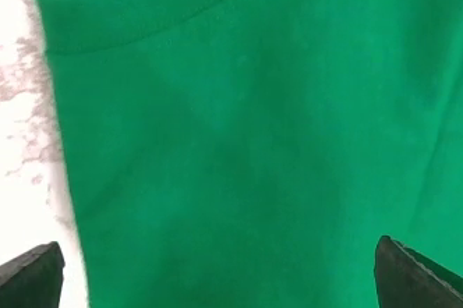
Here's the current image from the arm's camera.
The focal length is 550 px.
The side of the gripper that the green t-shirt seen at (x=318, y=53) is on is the right.
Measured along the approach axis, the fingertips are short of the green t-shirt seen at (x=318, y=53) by 8 centimetres.
